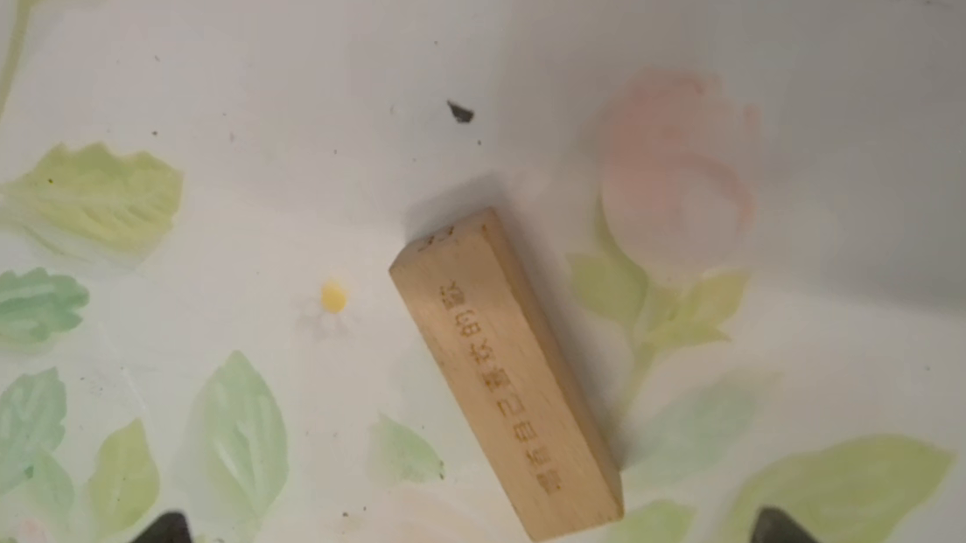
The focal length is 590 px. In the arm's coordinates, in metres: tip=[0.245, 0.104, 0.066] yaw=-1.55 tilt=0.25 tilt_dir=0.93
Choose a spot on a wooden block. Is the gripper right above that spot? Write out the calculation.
Wooden block: at (458, 274)
Spot straight below the gripper: (512, 361)
Error right in the picture ≈ -0.014 m
Error up in the picture ≈ 0.019 m
Picture right, in the arm's axes = (cos(yaw), sin(yaw)) = (cos(-1.55), sin(-1.55)) = (0.021, -1.000)
Picture up, in the arm's axes = (-sin(yaw), cos(yaw)) = (1.000, 0.021)
Move = error right * picture right + error up * picture up = -0.014 * (0.021, -1.000) + 0.019 * (1.000, 0.021) = (0.019, 0.014) m
New position = tip + move = (0.245, 0.104) + (0.019, 0.014) = (0.264, 0.118) m
Distance to move = sqrt(0.019^2 + 0.014^2) = 0.024 m
Lined up (within 0.02 m)? 0.024 >= 0.02, so no
